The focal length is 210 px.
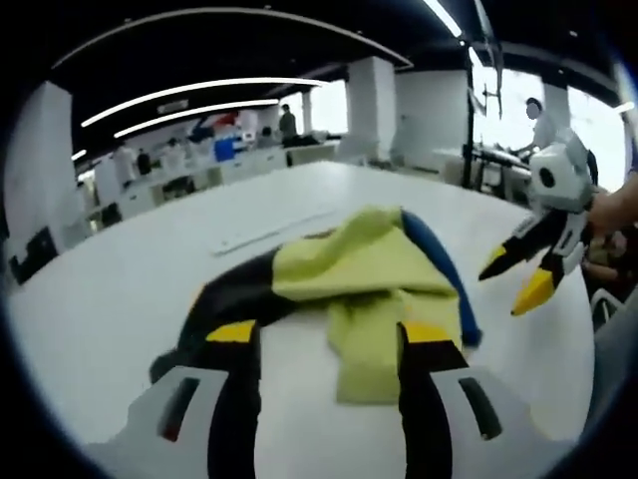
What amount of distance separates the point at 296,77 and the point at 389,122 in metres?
2.805

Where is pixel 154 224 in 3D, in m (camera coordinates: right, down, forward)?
(-0.527, -0.033, 0.487)

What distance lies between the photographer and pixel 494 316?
0.171m

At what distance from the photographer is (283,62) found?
342.1cm

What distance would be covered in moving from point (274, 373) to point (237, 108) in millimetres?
6692

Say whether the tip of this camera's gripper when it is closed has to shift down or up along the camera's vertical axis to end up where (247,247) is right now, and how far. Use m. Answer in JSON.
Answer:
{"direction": "up", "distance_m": 0.029}

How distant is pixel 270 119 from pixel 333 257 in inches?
256.72

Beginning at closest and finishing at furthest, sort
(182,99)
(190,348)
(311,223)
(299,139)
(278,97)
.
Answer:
1. (190,348)
2. (311,223)
3. (299,139)
4. (182,99)
5. (278,97)

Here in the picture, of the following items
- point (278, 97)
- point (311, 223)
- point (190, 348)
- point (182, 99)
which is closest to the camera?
point (190, 348)

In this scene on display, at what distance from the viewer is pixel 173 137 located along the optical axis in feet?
14.027

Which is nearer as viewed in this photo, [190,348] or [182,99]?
[190,348]

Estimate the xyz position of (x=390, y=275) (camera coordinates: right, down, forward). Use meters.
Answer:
(0.067, 0.043, 0.216)

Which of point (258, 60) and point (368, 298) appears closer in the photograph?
point (368, 298)

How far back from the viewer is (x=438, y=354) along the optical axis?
0.072 metres

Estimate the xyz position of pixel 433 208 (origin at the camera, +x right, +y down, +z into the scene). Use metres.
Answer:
(0.254, -0.064, 0.461)

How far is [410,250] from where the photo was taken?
27.7 centimetres

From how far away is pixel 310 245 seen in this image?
0.293 metres

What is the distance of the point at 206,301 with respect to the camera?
196 mm

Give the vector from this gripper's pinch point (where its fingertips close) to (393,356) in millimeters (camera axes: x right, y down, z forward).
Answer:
(55, 45, 17)

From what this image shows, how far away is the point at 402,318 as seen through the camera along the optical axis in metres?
0.165

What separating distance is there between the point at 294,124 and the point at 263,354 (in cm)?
452.6

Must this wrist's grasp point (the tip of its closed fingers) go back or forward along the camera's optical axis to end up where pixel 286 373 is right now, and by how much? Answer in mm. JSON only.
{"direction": "forward", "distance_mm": 25}

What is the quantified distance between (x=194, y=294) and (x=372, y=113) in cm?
436.7

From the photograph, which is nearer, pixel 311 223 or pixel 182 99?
pixel 311 223

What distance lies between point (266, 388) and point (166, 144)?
255.76 inches

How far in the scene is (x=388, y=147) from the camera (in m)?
3.956

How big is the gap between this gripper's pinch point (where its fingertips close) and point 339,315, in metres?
0.077
